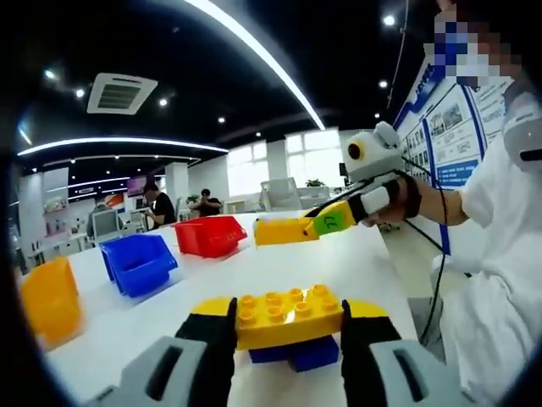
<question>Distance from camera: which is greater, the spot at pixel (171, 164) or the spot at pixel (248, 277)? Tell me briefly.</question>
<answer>The spot at pixel (171, 164) is further.</answer>
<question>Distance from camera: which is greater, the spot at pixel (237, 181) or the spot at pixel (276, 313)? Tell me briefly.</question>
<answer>The spot at pixel (237, 181) is further.</answer>
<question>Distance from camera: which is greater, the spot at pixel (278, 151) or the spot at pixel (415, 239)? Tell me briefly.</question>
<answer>The spot at pixel (278, 151) is further.</answer>
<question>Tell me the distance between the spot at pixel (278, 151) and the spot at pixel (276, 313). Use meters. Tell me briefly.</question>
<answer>Roughly 5.43 m in a straight line.</answer>
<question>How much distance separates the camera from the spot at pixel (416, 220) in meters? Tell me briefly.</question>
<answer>2.87 m or so.</answer>
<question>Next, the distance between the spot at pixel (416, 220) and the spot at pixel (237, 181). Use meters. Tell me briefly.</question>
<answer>It's about 5.11 m.</answer>
